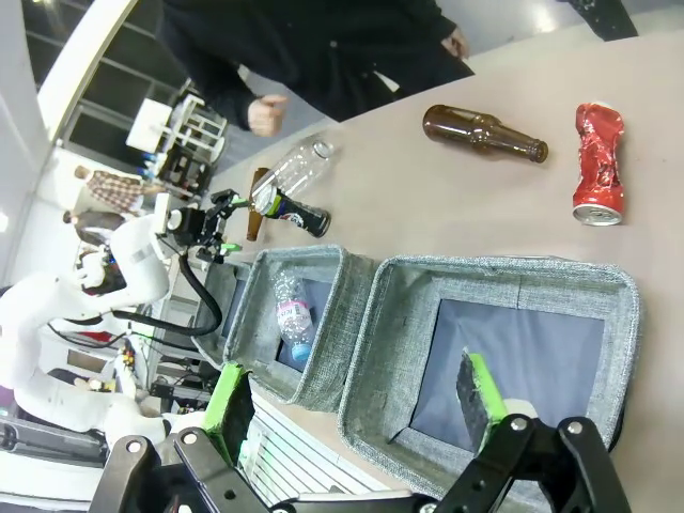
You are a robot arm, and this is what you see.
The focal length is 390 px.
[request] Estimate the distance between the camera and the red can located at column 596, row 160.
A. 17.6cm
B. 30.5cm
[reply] B
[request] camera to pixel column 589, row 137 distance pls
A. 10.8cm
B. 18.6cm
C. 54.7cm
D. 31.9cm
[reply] D
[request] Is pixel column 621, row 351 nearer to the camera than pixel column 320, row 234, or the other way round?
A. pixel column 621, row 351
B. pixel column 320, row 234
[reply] A
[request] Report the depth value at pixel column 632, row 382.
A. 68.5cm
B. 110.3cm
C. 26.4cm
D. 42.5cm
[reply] C
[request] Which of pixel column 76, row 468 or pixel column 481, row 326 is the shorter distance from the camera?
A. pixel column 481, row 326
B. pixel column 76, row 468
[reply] A
